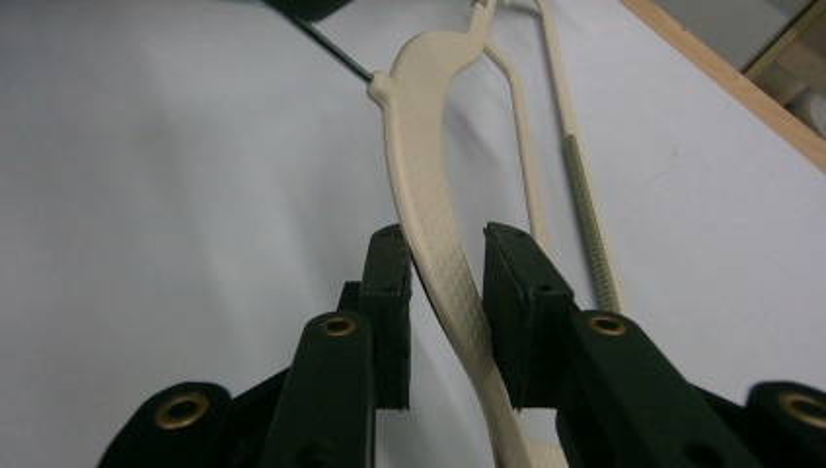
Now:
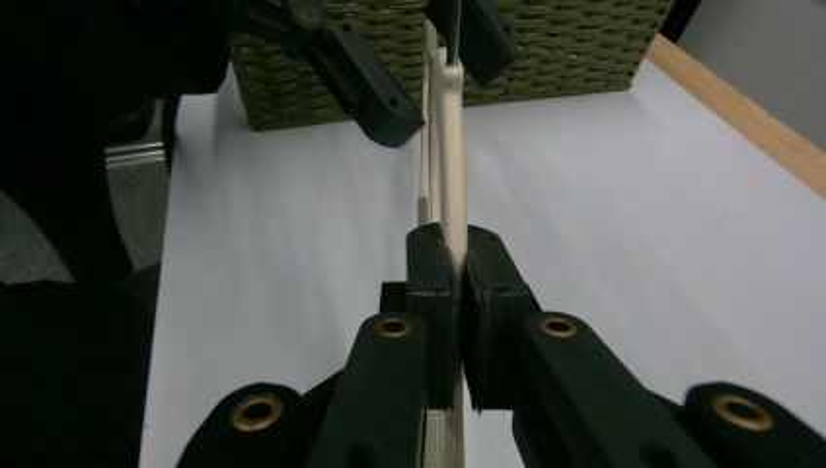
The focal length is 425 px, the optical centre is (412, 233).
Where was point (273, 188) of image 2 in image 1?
out of view
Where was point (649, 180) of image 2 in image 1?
[581, 103]
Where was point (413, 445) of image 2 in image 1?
on the gripper
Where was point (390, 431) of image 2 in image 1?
on the gripper
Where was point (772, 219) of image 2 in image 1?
[727, 153]
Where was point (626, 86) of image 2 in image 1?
out of view
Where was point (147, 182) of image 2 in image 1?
out of view
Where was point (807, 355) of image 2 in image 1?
[811, 347]
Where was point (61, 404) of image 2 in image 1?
out of view
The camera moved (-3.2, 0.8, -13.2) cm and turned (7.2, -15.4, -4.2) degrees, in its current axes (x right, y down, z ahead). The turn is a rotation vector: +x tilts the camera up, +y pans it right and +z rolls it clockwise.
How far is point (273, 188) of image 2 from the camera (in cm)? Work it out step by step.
In image 1: out of view, so can't triangulate
Depth ≈ 31.9 cm
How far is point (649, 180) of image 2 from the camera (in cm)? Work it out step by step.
In image 1: (581, 103)
Lens distortion: small
Corrected for the turn = (581, 103) rotated by (-7.2, 15.4, 4.2) degrees = (734, 162)
Shift in x = 734 - 649 = 85 px
Pixels from centre = 734 - 412 = 322 px
Depth = (focal length × move right - pixels from centre × move ahead) / shift = (425 × (-3.2) - 322 × (-13.2)) / 85 = (-1360 - (-4250.4)) / 85 = 2890.4 / 85 = 34.0 cm
